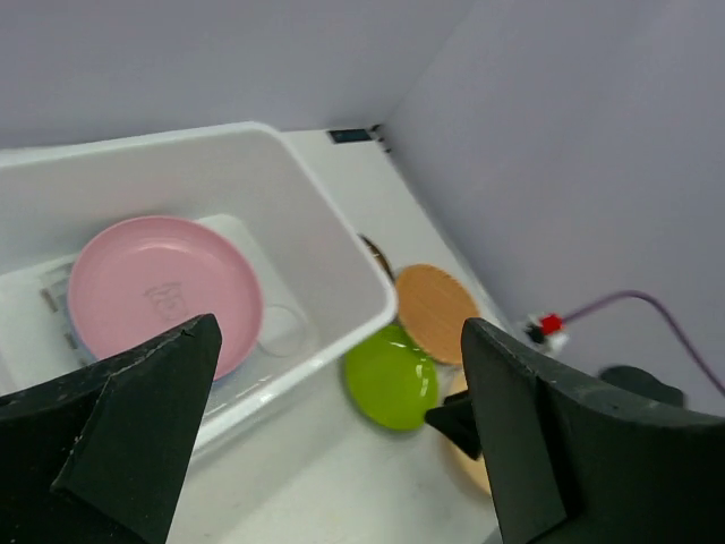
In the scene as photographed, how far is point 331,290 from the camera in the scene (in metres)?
0.53

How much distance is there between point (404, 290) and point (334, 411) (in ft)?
0.75

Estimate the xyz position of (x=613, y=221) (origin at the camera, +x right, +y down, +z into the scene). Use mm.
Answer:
(403, -85, 685)

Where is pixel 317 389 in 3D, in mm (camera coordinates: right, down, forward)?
(-46, 144, 569)

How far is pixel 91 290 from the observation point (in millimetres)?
434

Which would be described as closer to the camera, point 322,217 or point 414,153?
point 322,217

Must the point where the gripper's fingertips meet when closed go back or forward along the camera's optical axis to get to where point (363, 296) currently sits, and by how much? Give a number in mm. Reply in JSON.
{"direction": "forward", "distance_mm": 353}

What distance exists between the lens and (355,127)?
892 millimetres

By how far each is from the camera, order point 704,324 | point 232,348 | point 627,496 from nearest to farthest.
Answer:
point 627,496
point 232,348
point 704,324

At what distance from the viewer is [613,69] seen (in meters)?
0.63

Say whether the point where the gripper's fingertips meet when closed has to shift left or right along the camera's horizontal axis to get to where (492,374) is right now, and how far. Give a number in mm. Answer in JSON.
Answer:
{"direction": "right", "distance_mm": 41}

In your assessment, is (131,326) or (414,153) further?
(414,153)

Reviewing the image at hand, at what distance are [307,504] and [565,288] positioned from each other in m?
0.55

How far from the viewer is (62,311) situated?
447 mm

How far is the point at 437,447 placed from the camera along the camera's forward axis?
2.015ft

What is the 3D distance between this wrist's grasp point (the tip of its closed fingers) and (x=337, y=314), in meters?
0.39

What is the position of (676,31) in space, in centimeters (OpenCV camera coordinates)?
(42.0, -31.9, 57.3)

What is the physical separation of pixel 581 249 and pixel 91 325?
2.313 ft

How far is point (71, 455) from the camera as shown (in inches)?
2.92

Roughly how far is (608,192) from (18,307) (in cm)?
77.9

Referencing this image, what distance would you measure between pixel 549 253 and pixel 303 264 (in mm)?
458

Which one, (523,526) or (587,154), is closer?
(523,526)

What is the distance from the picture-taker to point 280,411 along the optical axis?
53.1 centimetres

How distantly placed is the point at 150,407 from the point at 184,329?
28 mm

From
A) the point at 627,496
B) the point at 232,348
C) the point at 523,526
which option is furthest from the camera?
the point at 232,348

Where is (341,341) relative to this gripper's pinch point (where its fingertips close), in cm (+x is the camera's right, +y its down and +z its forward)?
(-0.6, 4.5, 26.8)

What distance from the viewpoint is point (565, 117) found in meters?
0.69
